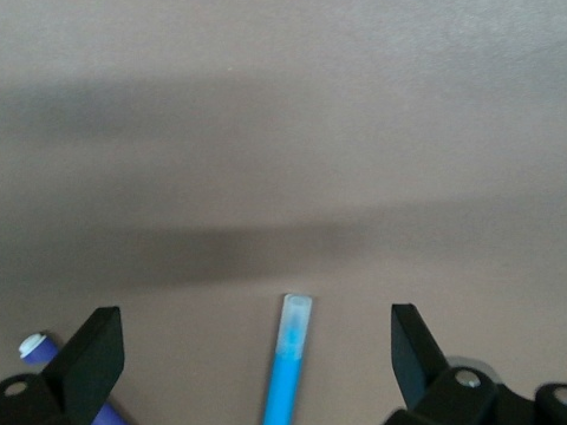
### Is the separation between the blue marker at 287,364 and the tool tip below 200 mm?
yes

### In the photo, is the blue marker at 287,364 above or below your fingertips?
below

